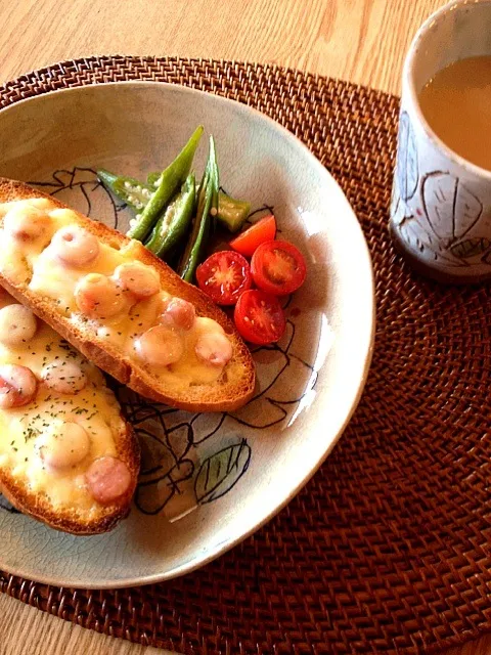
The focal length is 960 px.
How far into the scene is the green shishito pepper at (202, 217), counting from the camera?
Looks like 48.4 centimetres.

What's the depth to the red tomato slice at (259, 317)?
About 45.4 centimetres.

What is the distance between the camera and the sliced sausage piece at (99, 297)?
Roughly 43.1 centimetres from the viewpoint.

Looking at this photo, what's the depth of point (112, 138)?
Roughly 50.6 centimetres from the viewpoint.

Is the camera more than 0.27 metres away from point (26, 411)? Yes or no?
yes

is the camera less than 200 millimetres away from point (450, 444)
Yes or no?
no

